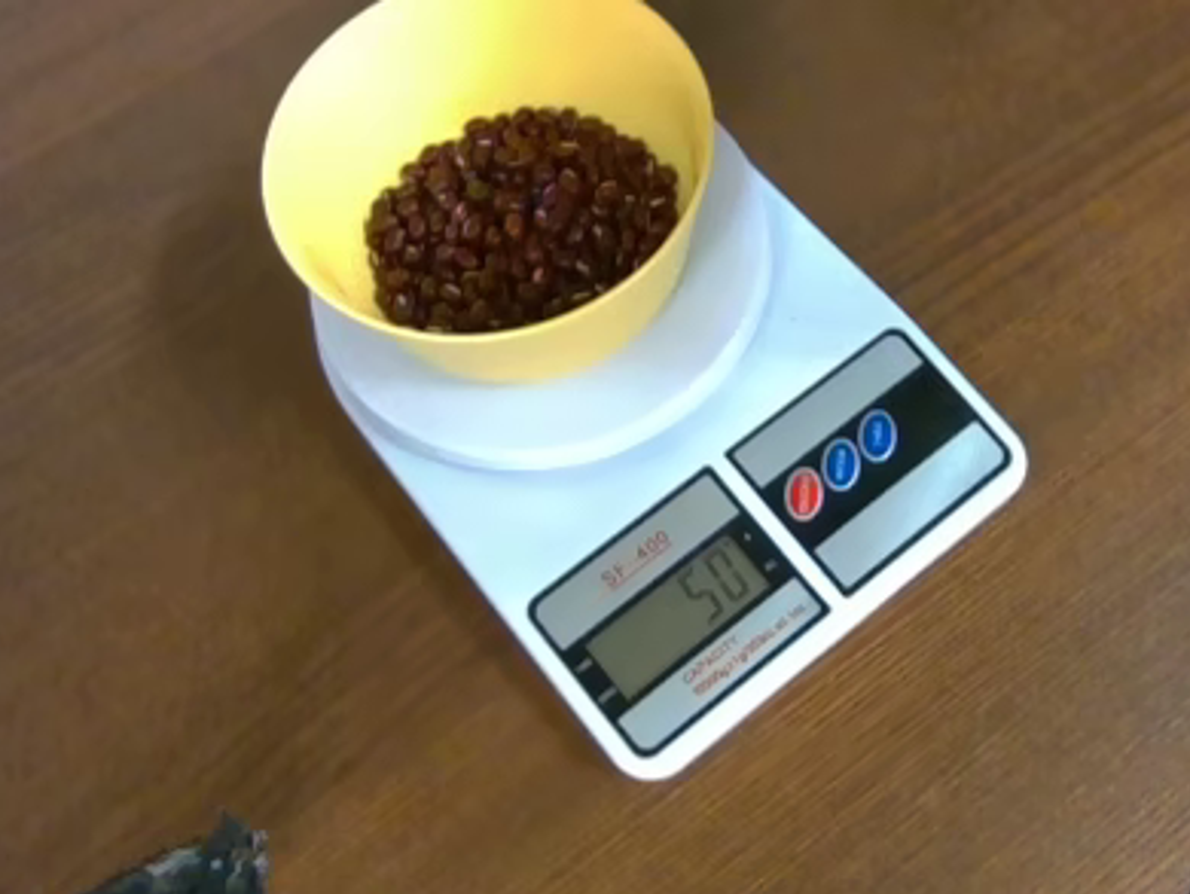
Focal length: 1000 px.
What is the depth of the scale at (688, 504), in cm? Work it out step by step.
Physical size ≈ 15.1 cm
Opposite edges: (463, 563), (846, 260)
Size in pixels = √((846 − 463)² + (563 − 260)²) = 488 px
Distance from the camera = focal length × physical size ÷ size in pixels = 1000 × 15.1 ÷ 488 = 30.9 cm
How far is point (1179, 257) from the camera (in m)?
0.336
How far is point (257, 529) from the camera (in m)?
0.318
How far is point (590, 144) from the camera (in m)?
0.301
